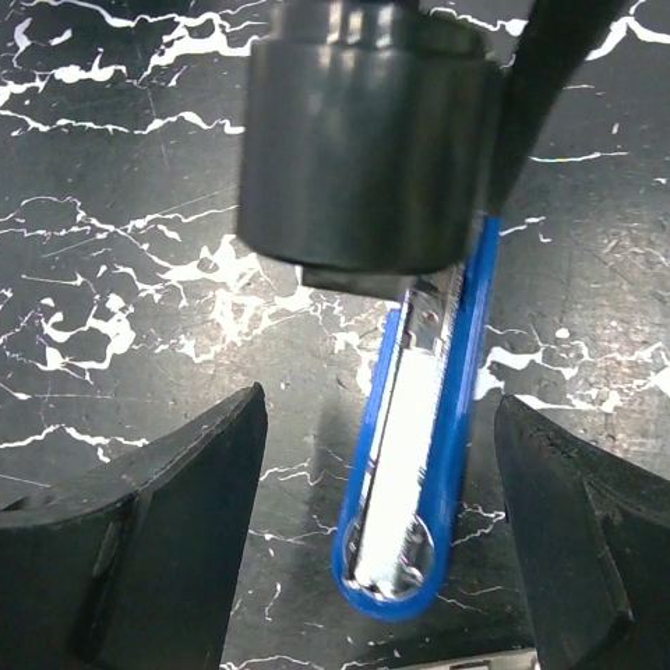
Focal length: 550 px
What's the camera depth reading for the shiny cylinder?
approximately 0.049m

